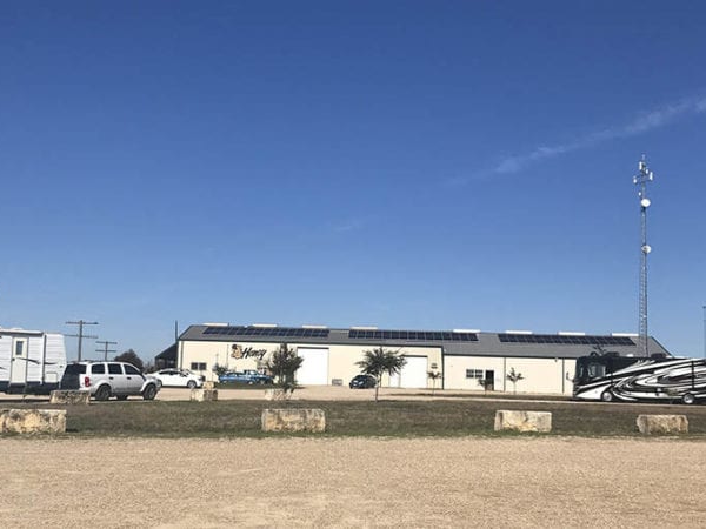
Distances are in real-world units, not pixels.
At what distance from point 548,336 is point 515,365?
7.86 metres

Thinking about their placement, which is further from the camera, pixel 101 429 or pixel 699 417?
pixel 699 417

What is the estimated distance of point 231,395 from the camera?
134 feet

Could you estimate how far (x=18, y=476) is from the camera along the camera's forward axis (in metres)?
11.0

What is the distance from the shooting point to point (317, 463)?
42.2 feet

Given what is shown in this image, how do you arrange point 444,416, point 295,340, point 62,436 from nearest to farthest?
1. point 62,436
2. point 444,416
3. point 295,340

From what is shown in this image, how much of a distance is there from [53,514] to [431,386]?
64173 mm

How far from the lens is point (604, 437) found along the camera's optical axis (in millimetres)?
18285

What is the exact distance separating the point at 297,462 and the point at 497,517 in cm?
480

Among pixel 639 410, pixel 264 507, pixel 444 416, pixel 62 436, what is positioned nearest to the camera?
pixel 264 507

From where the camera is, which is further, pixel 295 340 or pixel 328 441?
pixel 295 340

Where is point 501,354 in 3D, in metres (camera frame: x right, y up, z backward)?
(13.36, -8.12, -72.31)

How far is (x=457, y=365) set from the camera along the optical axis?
7249 centimetres

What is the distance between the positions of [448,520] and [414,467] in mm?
4059

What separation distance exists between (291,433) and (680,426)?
31.8 ft

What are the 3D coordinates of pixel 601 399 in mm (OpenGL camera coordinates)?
(12808, -6957, -41680)

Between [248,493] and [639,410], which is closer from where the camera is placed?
[248,493]

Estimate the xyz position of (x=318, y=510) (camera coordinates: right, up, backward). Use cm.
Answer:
(-40, -282, -908)

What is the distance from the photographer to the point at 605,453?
1543 centimetres

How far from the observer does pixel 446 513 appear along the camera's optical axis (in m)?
9.09

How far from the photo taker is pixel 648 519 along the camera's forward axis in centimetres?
908

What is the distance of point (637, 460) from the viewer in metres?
14.4

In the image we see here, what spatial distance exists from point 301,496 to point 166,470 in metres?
2.91
